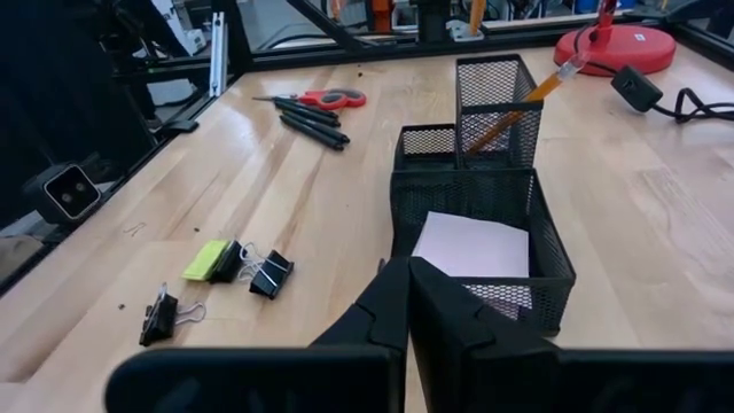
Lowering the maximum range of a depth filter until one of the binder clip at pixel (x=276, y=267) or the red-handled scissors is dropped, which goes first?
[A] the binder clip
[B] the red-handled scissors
[B]
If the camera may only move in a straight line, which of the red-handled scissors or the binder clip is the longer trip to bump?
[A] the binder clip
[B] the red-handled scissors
[B]
